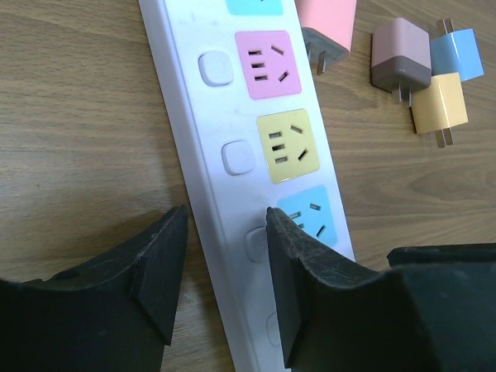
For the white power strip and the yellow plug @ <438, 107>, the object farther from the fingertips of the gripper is the yellow plug.
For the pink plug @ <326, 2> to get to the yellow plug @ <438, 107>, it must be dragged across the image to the right.
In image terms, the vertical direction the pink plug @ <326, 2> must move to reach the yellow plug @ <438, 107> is down.
